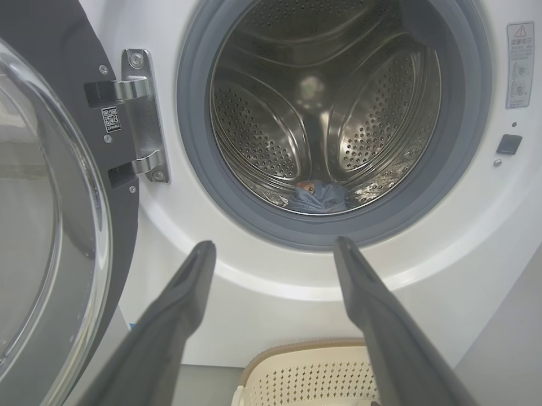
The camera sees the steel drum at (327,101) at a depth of 23.3 in.
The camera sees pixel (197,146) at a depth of 12.0 in.
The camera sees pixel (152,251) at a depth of 14.5 in.
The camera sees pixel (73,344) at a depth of 9.4 in.
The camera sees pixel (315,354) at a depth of 17.4 in.
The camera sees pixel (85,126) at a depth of 8.5 in.
